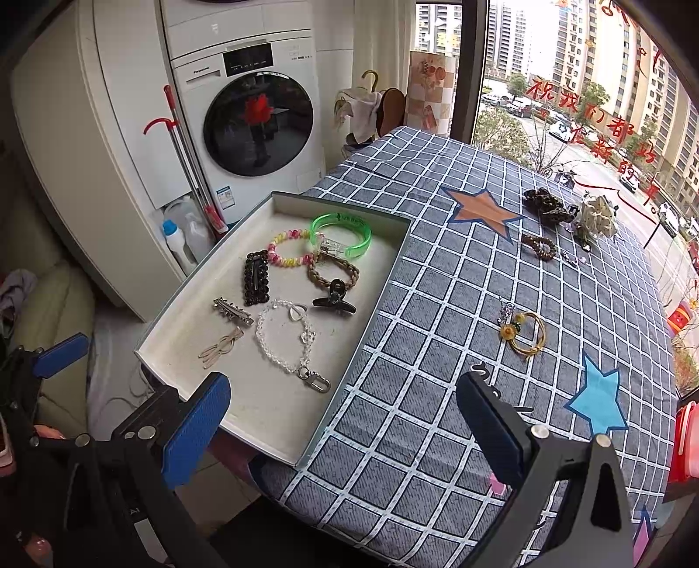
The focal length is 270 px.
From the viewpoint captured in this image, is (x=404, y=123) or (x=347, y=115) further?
(x=347, y=115)

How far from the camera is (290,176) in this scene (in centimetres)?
121.7

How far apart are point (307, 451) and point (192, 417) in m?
0.126

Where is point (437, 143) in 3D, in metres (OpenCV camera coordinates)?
(0.238, -0.384, 0.556)

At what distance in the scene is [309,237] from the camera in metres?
0.325

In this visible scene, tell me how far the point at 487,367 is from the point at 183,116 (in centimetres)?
120.1

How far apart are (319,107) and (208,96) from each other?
20.73 inches

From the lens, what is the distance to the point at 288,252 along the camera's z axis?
0.331m

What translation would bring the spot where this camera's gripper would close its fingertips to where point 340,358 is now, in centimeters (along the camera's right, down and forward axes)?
(-0.2, 1.9, 11.8)

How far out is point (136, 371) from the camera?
2.697ft

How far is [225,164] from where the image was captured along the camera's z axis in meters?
0.983

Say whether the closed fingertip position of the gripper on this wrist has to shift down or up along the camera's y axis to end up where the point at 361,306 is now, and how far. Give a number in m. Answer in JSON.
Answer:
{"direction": "up", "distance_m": 0.029}

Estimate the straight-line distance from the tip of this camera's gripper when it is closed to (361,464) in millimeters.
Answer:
118

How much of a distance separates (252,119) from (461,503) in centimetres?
125.7

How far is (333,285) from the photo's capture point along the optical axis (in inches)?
10.72

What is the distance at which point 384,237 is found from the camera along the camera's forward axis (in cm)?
33.8

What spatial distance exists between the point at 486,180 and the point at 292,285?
43.9 cm

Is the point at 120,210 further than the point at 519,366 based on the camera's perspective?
Yes

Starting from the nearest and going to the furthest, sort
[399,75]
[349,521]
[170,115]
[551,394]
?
[349,521]
[551,394]
[170,115]
[399,75]

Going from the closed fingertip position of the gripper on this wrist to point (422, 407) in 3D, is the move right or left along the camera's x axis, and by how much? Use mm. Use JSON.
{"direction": "right", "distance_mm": 70}

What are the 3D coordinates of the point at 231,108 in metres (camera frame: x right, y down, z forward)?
(-0.438, -0.756, 0.804)

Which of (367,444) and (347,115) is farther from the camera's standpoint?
(347,115)

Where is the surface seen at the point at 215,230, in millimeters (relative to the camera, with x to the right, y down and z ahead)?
(-522, -282, 996)

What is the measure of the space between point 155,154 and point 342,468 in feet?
3.899

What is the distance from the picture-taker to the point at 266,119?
0.917m

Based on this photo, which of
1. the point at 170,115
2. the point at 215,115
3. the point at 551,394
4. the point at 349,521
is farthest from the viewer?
the point at 215,115

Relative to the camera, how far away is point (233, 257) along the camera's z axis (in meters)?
0.335
